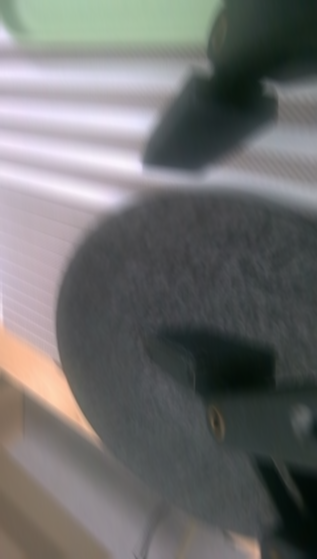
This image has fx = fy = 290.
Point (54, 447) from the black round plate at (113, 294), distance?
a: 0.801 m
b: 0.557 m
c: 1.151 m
c: 1.151 m
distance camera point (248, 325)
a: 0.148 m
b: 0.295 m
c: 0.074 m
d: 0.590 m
a: 0.148 m
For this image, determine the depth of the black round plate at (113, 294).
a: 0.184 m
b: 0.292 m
a: 0.184 m
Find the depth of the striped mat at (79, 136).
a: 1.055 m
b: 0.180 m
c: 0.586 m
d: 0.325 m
b: 0.180 m
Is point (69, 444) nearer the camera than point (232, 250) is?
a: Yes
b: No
b: No
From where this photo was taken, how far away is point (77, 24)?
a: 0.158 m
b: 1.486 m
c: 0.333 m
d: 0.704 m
a: 0.158 m
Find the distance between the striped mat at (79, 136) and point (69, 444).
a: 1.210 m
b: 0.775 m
a: 1.210 m
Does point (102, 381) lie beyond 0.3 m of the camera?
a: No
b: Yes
a: No
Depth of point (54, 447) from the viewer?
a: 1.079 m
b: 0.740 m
a: 1.079 m
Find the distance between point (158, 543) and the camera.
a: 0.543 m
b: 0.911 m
b: 0.911 m
